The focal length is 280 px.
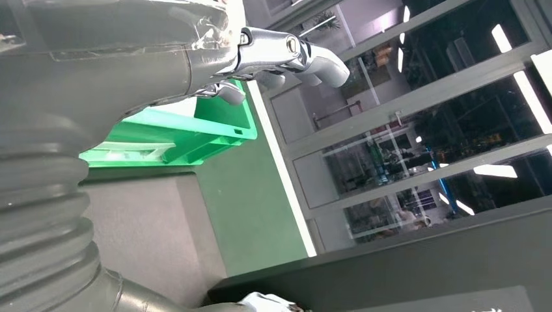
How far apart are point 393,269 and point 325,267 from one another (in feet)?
0.203

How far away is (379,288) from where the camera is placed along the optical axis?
249 mm

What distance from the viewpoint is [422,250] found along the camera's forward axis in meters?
0.237

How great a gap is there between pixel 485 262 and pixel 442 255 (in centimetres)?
3.0

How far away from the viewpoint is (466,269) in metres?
0.223

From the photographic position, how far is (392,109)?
2161 millimetres

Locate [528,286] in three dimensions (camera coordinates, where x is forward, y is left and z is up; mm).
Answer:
(208, -188, -96)

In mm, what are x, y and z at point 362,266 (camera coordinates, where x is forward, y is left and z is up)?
(256, -78, -99)

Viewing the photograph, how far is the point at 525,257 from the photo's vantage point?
20.9 cm

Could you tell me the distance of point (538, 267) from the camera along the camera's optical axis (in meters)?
0.206

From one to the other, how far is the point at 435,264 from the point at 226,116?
31.0 centimetres

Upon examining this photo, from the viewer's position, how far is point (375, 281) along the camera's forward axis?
0.824ft

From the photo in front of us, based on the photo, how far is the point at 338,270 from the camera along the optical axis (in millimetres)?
265

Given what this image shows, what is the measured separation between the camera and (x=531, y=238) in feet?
0.681

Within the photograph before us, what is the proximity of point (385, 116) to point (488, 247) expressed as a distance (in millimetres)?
2116

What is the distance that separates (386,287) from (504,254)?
3.68 inches

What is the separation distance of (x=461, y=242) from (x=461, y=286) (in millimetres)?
35

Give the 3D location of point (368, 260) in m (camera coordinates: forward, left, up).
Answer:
(0.254, -0.083, -0.093)
